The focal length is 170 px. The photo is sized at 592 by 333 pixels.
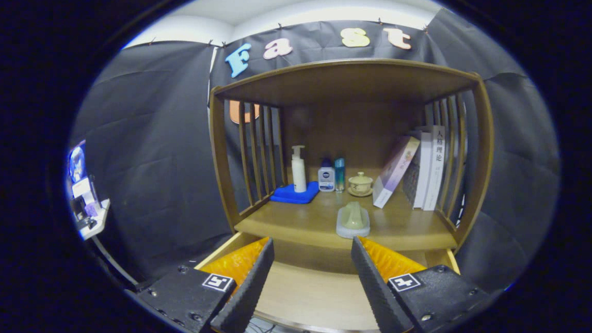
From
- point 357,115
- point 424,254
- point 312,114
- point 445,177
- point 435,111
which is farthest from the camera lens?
point 312,114

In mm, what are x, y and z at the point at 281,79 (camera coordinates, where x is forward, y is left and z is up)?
(308, 36, 208)

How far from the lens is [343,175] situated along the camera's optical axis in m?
0.58

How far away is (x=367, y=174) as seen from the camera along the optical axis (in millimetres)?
565

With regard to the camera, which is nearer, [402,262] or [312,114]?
[402,262]

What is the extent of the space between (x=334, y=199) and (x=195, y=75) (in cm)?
142.6

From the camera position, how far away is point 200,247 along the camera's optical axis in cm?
99.5

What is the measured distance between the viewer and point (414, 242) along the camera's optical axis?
0.24 m

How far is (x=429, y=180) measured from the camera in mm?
341

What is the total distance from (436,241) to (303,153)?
1.653ft

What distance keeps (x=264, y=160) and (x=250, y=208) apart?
0.580 ft

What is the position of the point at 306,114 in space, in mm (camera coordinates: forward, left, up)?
(603, -36, 223)

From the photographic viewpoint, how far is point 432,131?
0.32 metres

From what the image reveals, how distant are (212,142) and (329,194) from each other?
1.364 feet

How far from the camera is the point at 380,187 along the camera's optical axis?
45.7cm

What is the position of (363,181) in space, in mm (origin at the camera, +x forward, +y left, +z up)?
(508, -215, -53)

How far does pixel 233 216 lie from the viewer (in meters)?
0.40

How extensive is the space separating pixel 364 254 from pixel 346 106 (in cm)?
56.1

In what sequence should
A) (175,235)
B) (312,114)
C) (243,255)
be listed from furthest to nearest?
1. (175,235)
2. (312,114)
3. (243,255)

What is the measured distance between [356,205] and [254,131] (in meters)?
0.36

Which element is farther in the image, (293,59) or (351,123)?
(293,59)

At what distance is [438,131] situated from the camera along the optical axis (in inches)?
12.14
